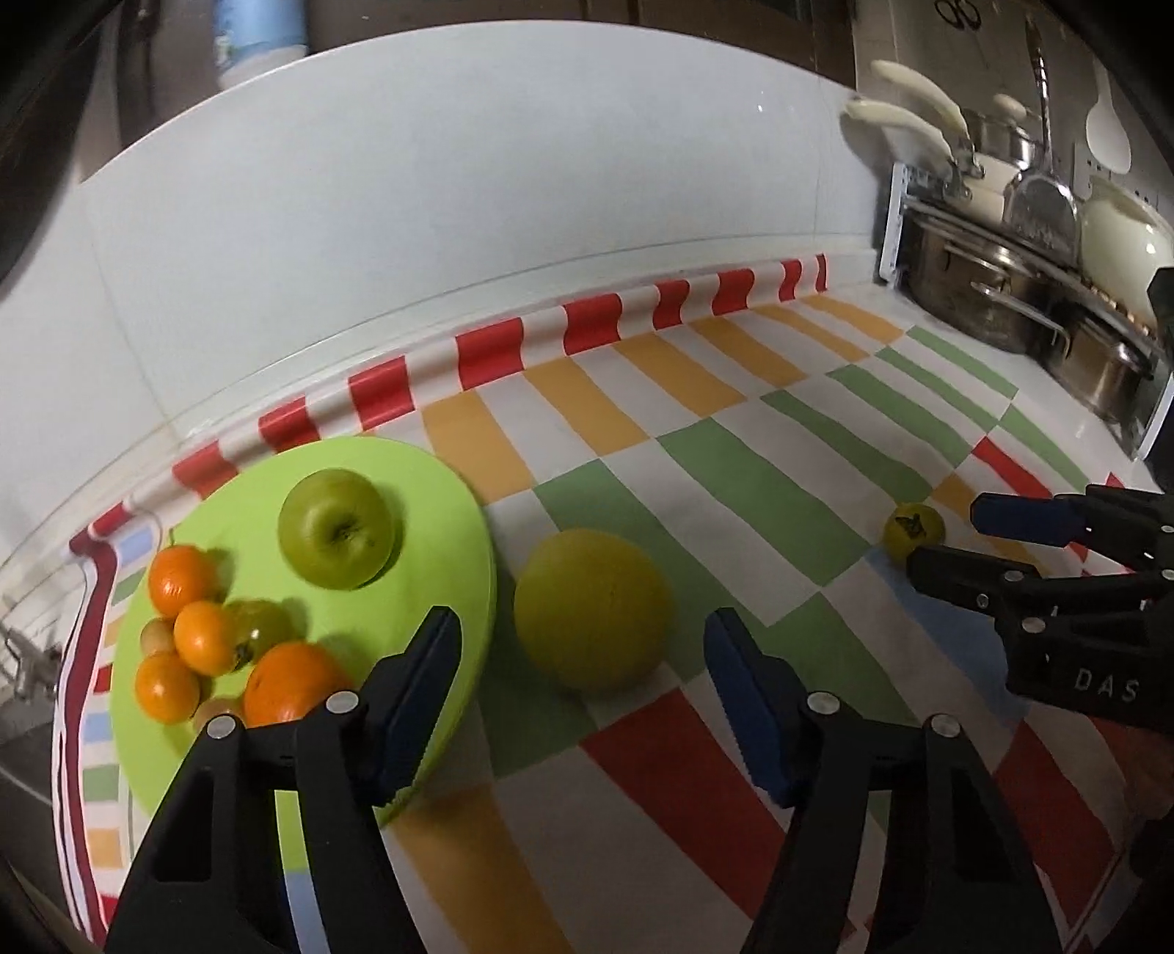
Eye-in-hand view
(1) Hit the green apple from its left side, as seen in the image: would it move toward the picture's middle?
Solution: yes
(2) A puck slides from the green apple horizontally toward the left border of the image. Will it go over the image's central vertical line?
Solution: no
